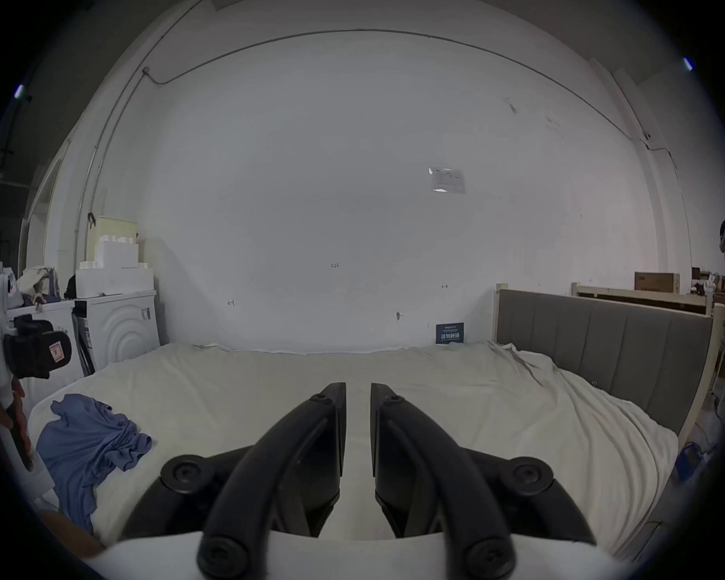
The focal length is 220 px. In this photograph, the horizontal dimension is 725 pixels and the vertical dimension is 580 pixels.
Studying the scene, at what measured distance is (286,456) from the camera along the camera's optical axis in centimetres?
5.1

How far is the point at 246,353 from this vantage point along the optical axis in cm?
101.8

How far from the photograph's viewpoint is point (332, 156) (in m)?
1.148

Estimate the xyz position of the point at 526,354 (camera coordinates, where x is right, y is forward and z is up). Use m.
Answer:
(0.676, 0.735, -0.264)

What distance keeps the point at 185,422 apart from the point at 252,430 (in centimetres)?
21.4

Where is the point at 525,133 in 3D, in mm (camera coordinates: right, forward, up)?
(1280, 1142, 1217)

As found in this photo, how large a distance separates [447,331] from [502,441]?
0.854 metres

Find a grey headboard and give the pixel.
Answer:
(595, 346)

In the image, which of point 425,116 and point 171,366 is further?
point 425,116

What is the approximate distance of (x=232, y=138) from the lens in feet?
3.672

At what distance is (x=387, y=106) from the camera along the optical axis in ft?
3.697

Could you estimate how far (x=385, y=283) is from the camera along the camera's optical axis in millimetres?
1191

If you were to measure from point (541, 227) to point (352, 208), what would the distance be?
1.301 metres

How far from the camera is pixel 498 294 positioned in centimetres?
112.4

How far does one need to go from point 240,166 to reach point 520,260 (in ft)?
6.196

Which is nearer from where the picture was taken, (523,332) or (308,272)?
(523,332)

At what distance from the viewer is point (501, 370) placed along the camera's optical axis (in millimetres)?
717

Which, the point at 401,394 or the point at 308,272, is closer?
the point at 401,394
